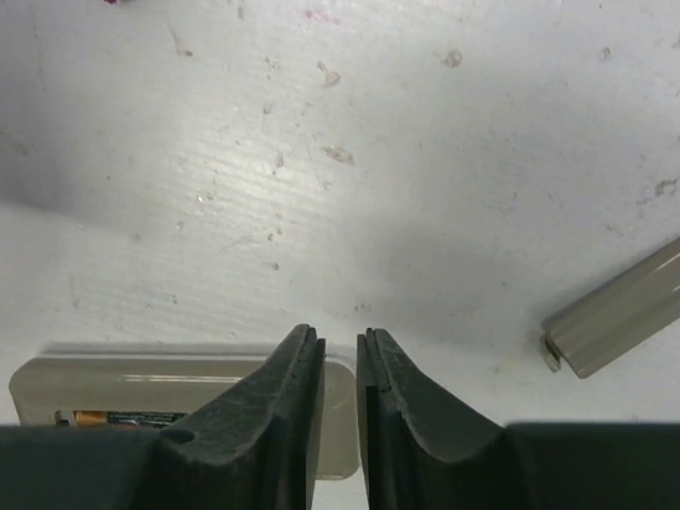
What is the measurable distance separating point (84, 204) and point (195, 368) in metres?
0.070

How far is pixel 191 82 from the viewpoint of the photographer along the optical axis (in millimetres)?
171

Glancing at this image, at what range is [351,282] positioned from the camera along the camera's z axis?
0.622 feet

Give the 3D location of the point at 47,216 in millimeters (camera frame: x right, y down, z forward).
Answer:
(-105, -14, 194)

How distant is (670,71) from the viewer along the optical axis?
0.506 ft

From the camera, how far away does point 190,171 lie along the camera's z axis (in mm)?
182

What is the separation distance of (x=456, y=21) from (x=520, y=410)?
5.43 inches

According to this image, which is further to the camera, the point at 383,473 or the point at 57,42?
the point at 57,42

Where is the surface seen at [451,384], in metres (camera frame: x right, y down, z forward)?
(0.042, 0.048, 0.199)

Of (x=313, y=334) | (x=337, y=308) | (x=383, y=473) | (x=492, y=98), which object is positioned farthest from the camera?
(x=337, y=308)

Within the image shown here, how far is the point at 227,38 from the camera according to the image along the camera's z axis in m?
0.166

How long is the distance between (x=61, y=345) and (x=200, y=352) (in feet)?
0.189

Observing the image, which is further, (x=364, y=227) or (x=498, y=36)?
(x=364, y=227)

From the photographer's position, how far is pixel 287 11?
0.528 feet

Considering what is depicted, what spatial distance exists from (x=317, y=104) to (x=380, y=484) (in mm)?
119

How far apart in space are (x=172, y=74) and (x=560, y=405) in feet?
0.583

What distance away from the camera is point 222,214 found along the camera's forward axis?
186mm

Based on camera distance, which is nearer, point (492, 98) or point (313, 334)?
point (313, 334)

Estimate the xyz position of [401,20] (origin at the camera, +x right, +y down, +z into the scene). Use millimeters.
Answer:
(18, -69, 158)

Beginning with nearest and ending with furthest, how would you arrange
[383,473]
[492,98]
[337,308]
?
[383,473] < [492,98] < [337,308]

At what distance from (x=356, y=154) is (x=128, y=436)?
0.148 metres

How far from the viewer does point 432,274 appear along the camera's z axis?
18.5 centimetres

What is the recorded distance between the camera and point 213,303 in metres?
0.199
